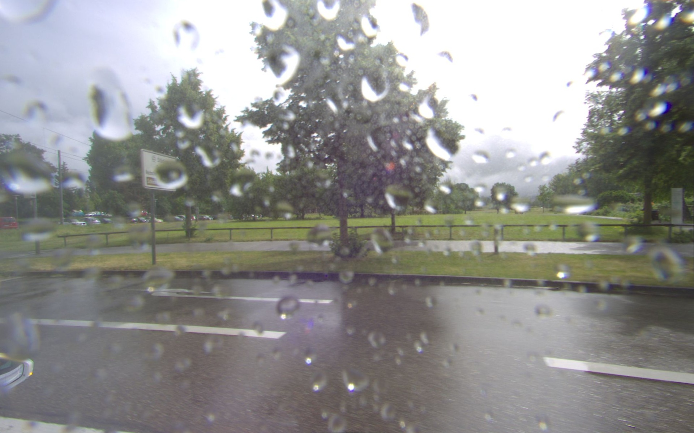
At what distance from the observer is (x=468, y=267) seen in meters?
9.52

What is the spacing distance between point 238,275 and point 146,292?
2478mm

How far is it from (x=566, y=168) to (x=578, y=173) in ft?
1.86

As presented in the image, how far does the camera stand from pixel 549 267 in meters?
9.36

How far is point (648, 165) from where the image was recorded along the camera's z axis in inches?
332

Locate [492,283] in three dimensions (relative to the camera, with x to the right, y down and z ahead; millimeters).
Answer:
(3156, 1260, 7745)

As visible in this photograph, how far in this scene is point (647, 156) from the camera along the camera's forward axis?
8.47m

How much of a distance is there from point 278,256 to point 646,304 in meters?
10.1

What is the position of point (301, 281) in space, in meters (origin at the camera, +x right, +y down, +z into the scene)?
(-1.10, 1.36, 8.57)

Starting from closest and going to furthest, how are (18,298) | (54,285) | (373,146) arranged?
1. (18,298)
2. (54,285)
3. (373,146)

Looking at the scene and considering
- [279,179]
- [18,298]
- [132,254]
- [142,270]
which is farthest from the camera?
[279,179]

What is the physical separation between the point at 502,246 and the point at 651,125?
6.40 metres

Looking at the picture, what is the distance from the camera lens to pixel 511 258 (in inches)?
426

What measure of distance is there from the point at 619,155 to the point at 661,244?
6692 mm

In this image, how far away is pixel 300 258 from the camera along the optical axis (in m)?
11.7

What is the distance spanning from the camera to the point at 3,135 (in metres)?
62.9

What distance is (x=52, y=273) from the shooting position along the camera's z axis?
33.4 feet

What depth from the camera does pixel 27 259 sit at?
13210 mm

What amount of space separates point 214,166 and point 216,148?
4427 millimetres

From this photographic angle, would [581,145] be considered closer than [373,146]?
No

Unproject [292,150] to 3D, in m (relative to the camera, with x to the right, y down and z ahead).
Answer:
(-1.94, -2.46, 12.46)

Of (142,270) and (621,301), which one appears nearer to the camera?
(621,301)
